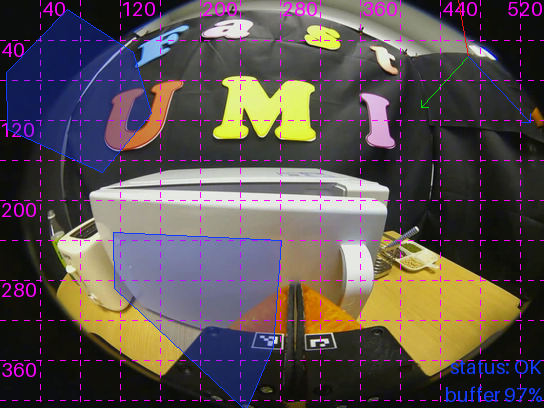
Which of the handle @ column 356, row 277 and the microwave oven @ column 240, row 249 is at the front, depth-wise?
Closer: the handle
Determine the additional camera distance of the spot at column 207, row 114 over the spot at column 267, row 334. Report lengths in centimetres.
Roughly 41.6 cm farther from the camera.
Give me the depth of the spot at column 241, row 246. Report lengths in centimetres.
It's roughly 12.9 cm from the lens.
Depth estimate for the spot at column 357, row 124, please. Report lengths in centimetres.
I'd estimate 56.4 cm.
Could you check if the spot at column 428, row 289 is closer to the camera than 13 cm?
nope
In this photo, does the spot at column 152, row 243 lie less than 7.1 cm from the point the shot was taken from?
nope
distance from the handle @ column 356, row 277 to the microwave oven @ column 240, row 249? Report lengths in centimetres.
Approximately 8.8 cm.
